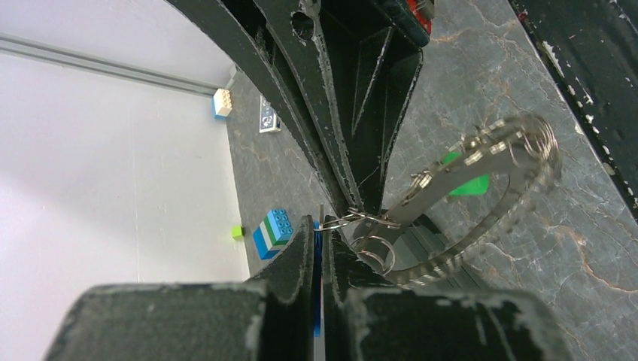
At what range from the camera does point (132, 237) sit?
2.279 ft

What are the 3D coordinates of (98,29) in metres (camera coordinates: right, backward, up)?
(-0.498, -0.710, 0.335)

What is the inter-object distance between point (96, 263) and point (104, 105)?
0.372m

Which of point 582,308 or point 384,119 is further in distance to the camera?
point 582,308

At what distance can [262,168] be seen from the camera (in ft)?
2.504

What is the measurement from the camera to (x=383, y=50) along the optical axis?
0.134m

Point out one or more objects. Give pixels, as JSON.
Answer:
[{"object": "keyring", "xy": [545, 169]}, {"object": "keys", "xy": [493, 139]}, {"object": "green tag", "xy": [474, 186]}]

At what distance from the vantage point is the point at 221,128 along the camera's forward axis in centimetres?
94.6

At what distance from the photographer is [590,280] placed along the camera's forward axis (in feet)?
0.988

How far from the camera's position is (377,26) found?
133mm

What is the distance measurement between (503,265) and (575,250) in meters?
0.070

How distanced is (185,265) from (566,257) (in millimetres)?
706

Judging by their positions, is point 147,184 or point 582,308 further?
point 147,184

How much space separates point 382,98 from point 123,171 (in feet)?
2.499

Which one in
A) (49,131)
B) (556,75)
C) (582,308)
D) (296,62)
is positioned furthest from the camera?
(49,131)

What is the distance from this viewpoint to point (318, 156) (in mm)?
131

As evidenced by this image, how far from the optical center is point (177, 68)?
2.835 ft

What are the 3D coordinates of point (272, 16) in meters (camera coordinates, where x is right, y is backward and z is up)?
(-0.017, -0.109, 0.056)
